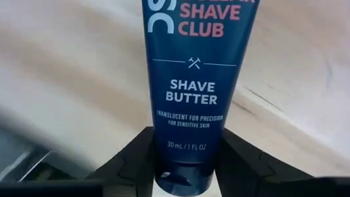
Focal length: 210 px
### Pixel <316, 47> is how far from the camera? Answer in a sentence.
The camera is separated from pixel <316, 47> by 4.4 in.

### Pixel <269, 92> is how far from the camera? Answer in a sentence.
The camera is separated from pixel <269, 92> by 5.0 in.

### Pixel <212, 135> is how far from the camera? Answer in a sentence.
The camera is separated from pixel <212, 135> by 3.1 in.

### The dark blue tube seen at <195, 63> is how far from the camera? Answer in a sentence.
The camera is separated from the dark blue tube seen at <195, 63> by 2.6 in.

